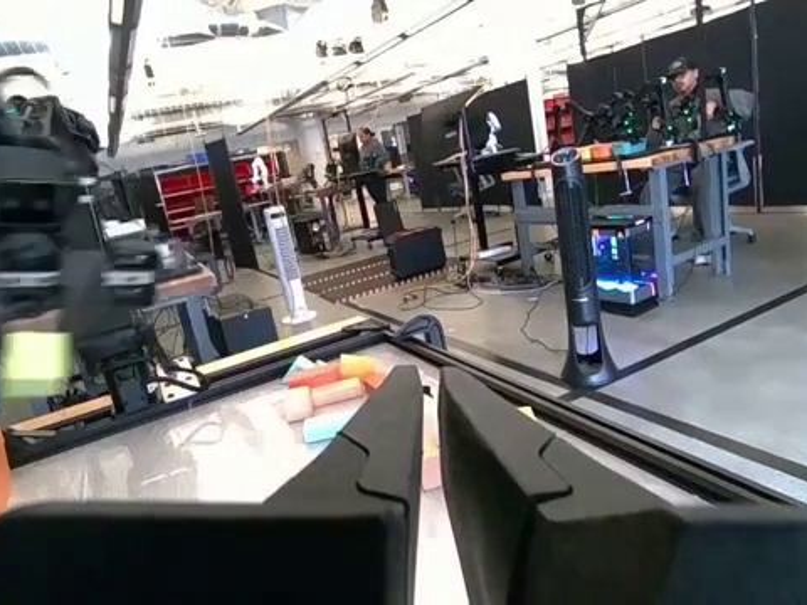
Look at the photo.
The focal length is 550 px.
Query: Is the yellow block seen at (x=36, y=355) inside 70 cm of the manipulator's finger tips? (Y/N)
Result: Y.
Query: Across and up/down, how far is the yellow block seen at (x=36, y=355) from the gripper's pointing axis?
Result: 21.1 cm left, 9.0 cm down.
